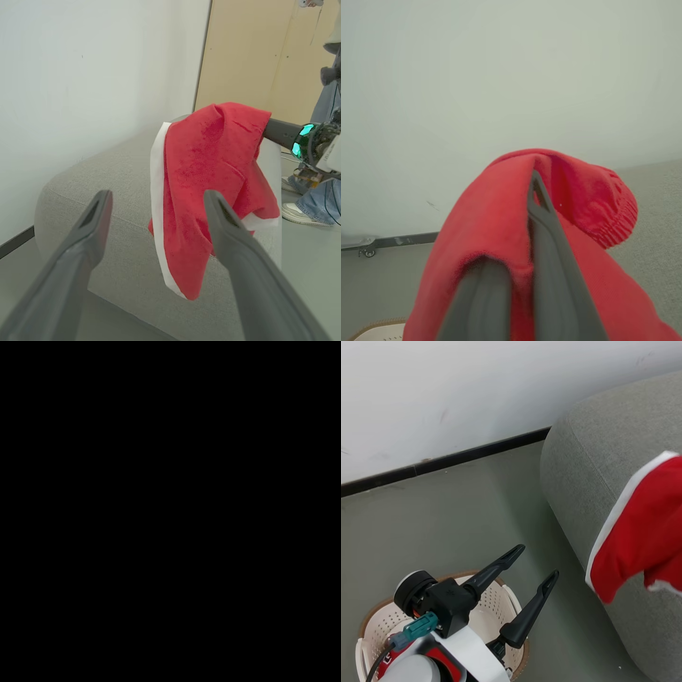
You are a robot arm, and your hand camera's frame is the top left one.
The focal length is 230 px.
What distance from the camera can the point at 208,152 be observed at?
0.239m

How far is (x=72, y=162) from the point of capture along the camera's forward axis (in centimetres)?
94.9

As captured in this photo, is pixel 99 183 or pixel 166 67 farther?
pixel 166 67

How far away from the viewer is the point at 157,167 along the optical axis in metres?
0.252

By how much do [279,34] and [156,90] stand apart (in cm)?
76.1

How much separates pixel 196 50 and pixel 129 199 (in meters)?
1.549

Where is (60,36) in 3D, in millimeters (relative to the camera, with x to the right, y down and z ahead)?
(-366, -447, 755)

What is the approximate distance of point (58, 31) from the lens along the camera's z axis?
29.28 inches

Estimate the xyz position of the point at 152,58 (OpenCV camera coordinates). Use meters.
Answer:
(-0.103, -0.648, 1.344)

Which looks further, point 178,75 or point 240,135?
point 178,75

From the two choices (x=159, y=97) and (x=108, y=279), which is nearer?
(x=108, y=279)

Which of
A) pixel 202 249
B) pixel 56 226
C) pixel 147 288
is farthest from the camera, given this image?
pixel 56 226

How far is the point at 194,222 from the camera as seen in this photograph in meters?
0.216

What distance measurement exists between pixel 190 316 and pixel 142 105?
1.175m

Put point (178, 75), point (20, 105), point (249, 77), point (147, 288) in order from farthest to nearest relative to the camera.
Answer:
point (178, 75) → point (249, 77) → point (20, 105) → point (147, 288)

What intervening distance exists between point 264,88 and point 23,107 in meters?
1.288

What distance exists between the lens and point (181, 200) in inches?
8.92

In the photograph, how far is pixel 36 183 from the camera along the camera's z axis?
0.801m

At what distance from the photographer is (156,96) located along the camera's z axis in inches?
58.94

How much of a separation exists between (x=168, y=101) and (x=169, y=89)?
0.083 metres

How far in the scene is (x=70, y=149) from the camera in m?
0.924

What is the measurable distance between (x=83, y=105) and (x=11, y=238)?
0.568 metres

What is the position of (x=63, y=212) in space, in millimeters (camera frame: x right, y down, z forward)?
(-232, 91, 482)
